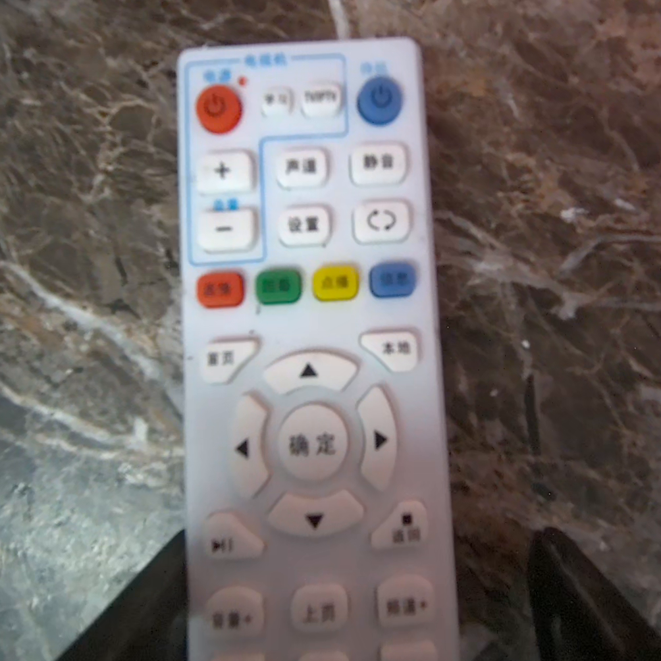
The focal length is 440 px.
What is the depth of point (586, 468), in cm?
10.0
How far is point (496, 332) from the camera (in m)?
0.101
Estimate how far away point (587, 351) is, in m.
0.101
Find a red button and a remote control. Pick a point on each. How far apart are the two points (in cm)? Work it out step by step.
Red button: at (216, 103), depth ≈ 8.4 cm
Remote control: at (321, 554), depth ≈ 7.5 cm
Offset in the image plane ≈ 7.8 cm
Depth offset = 8.4 − 7.5 = 0.9 cm
Total distance = √(offset in the image plane² + depth offset²) = √(7.8² + 0.9²) = 7.9 cm
